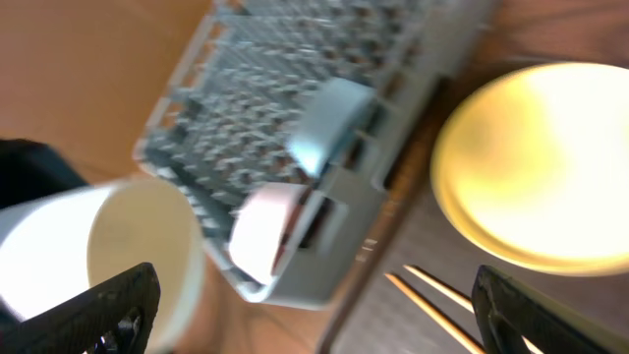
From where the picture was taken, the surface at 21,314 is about 4.6 inches away.
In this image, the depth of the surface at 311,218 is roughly 12.4 inches.
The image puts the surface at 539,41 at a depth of 12.8 inches.
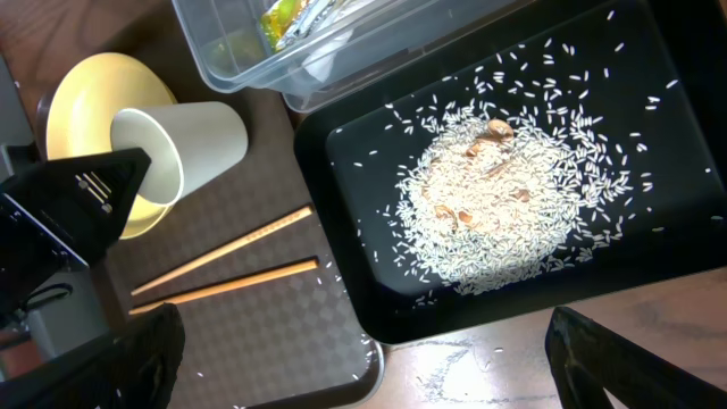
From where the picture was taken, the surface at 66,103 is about 15.4 inches away.
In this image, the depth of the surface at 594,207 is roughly 10.2 inches.
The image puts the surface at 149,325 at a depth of 3.3 inches.
